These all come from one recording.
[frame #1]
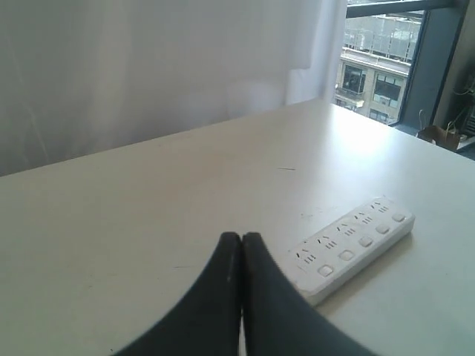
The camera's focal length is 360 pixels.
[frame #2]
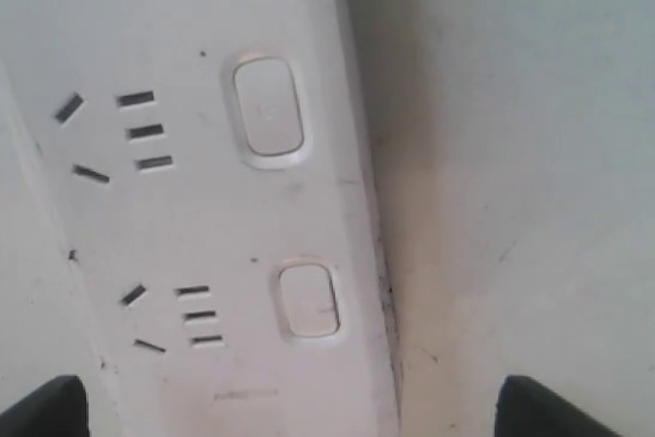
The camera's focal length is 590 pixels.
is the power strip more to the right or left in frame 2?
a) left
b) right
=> a)
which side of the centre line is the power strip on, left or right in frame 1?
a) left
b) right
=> b)
